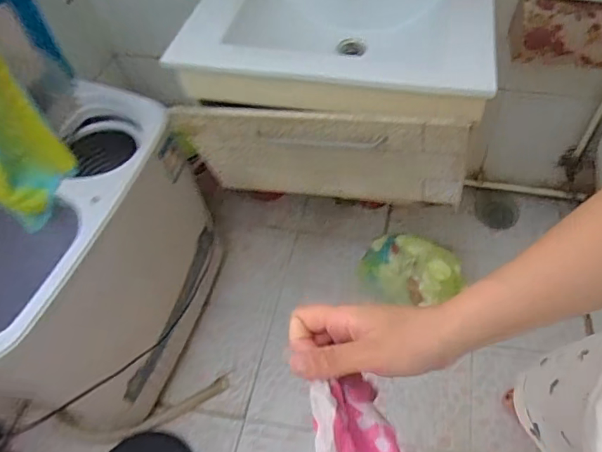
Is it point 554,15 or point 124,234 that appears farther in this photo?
point 124,234

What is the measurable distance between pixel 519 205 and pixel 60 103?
1354mm

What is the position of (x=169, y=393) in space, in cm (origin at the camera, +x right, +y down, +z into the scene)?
(-33.9, 44.4, 136.7)

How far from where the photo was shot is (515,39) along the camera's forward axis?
0.990 metres

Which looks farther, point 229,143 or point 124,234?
point 124,234

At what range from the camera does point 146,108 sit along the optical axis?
1.078 metres

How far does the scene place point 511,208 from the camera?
5.024ft

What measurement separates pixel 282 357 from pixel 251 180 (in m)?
0.551

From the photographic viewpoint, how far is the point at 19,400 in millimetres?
1171

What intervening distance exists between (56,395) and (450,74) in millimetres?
1239

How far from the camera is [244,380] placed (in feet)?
4.484

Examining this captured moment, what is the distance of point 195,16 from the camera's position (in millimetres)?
1047

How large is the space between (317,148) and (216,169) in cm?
31.0

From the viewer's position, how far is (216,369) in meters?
1.390

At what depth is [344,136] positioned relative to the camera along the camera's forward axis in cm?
85.6

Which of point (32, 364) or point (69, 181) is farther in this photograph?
point (32, 364)

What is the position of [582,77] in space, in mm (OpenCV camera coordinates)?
(772, -407, 1152)

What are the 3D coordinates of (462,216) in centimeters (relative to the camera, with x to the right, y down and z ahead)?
(56.7, -3.5, 155.3)

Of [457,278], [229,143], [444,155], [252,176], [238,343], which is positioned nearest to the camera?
[444,155]

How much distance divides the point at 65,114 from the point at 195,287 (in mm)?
523

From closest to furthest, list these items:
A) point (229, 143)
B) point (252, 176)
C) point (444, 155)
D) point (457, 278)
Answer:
point (444, 155) → point (229, 143) → point (252, 176) → point (457, 278)

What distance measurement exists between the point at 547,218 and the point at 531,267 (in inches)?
53.58

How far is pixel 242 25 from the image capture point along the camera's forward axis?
109.5 cm
